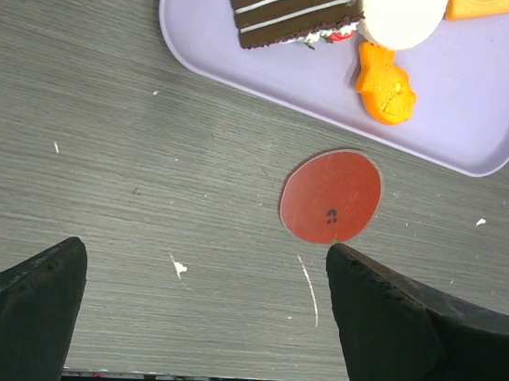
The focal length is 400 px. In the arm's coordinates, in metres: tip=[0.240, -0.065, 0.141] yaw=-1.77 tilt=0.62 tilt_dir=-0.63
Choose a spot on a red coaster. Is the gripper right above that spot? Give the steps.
Red coaster: at (331, 197)
Going straight down, the gripper lands at: (151, 170)
Error right in the image ≈ 0.137 m
Error up in the image ≈ -0.031 m
Image right, in the arm's axes = (cos(yaw), sin(yaw)) = (cos(-1.77), sin(-1.77)) = (-0.198, -0.980)
Image up, in the arm's axes = (-sin(yaw), cos(yaw)) = (0.980, -0.198)
Move = error right × image right + error up × image up = 0.137 × (-0.198, -0.980) + (-0.031) × (0.980, -0.198) = (-0.058, -0.128) m
New position = tip + move = (0.240, -0.065) + (-0.058, -0.128) = (0.182, -0.193) m
Length of the move = √((-0.058)² + (-0.128)²) = 0.141 m
Lined up (within 0.02 m)? 0.141 ≥ 0.02, so no
